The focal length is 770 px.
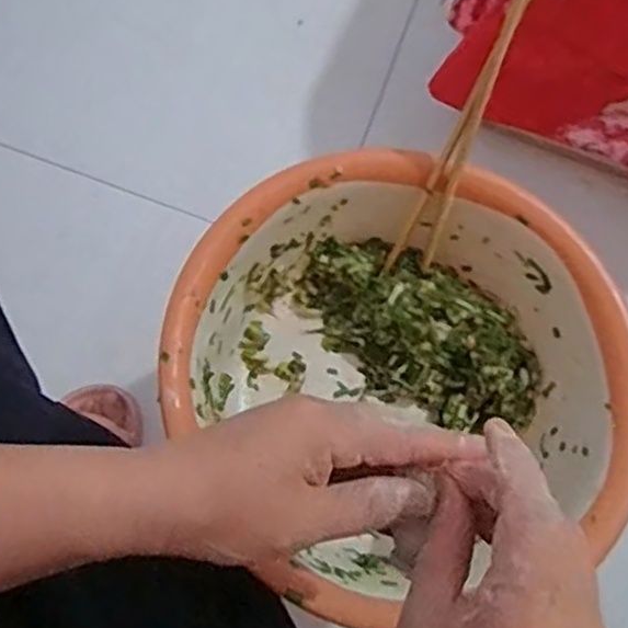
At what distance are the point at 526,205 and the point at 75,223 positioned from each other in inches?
22.16

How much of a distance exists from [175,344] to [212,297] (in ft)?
0.153

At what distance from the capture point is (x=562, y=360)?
1.795ft

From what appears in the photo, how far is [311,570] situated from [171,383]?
0.131m

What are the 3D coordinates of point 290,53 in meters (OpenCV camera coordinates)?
(-0.033, -0.357, 1.027)

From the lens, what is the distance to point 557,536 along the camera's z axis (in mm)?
277

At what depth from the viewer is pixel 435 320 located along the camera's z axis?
554 millimetres

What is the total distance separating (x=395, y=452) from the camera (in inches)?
12.70

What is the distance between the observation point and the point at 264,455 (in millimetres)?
307

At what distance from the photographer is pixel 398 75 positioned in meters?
1.017

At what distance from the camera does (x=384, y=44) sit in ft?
3.393

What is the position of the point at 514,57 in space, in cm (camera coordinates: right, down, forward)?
(21.3, -27.7, 83.0)

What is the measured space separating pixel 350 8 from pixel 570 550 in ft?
3.016

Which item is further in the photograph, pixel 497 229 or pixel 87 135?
pixel 87 135

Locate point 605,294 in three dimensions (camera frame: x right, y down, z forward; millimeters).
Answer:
(184, -14, 514)

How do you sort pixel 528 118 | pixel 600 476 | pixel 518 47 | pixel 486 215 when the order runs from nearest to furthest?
pixel 600 476
pixel 486 215
pixel 518 47
pixel 528 118

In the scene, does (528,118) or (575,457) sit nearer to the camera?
(575,457)

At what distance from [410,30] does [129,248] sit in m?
0.491

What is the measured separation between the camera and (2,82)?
0.945 meters

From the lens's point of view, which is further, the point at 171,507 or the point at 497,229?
the point at 497,229

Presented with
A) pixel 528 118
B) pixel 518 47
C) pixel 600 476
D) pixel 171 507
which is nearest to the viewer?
pixel 171 507

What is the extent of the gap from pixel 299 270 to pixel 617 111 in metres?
0.493

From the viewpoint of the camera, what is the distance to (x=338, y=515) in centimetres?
31.3
